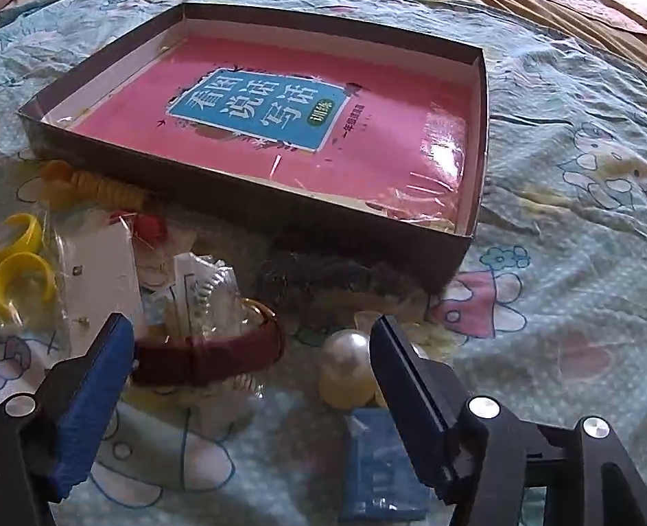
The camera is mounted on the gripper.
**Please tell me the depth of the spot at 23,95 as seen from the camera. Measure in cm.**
Relative to the camera, the spot at 23,95 sits at a depth of 30.0 cm.

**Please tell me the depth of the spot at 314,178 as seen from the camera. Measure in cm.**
Relative to the camera, the spot at 314,178 sits at a depth of 24.8 cm.

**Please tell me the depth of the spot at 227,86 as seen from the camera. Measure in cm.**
Relative to the camera, the spot at 227,86 sits at a depth of 30.6 cm.

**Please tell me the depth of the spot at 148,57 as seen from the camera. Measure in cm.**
Relative to the camera, the spot at 148,57 sits at a depth of 33.6 cm.

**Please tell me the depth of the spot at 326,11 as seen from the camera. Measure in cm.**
Relative to the camera, the spot at 326,11 sits at a depth of 43.6 cm.

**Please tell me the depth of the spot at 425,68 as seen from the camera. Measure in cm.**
Relative to the camera, the spot at 425,68 sits at a depth of 33.1 cm.

